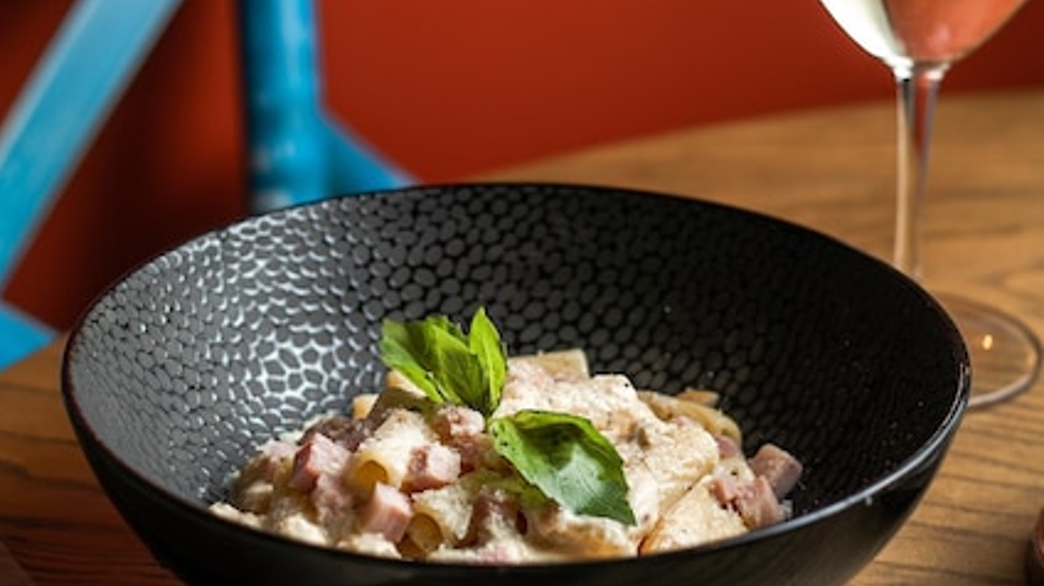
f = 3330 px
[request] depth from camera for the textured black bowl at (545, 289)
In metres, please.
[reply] It's about 0.983 metres away.
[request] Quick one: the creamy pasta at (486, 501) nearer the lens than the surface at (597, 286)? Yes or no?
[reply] Yes.
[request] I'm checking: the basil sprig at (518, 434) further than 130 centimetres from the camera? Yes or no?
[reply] No.
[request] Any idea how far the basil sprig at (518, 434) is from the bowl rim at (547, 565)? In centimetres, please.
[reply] Approximately 6.5 centimetres.
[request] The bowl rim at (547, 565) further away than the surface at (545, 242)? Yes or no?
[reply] No.
